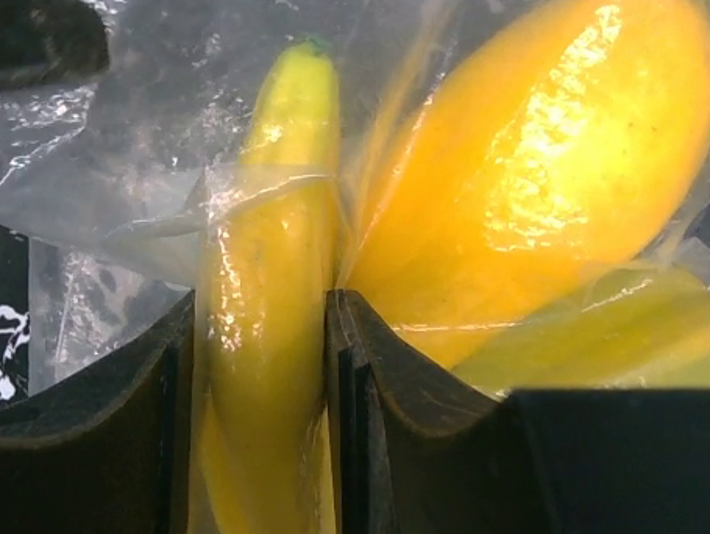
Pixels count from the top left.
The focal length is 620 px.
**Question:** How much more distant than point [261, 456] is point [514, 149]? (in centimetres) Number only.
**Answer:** 3.4

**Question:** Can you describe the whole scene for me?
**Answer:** A dark gripper reaches in from the bottom of the view, with its two jaws on either side of a long yellow item that looks like a banana. A shiny, rounded yellow-orange fruit sits to the right, with a greenish-yellow item below it. Clear, crinkled plastic covers much of the scene, over a dark surface.

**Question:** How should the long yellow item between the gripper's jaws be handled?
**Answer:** Grip it gently so it doesn't bruise, and watch for the slippery plastic around it.

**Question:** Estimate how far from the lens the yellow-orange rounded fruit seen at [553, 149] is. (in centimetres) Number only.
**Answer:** 16.6

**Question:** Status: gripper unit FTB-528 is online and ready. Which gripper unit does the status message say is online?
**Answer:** The status message says gripper unit FTB-528 is online.

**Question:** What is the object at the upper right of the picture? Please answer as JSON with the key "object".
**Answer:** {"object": "yellow-orange rounded fruit, possibly a mango"}

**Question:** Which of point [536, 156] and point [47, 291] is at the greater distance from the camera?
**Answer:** point [47, 291]

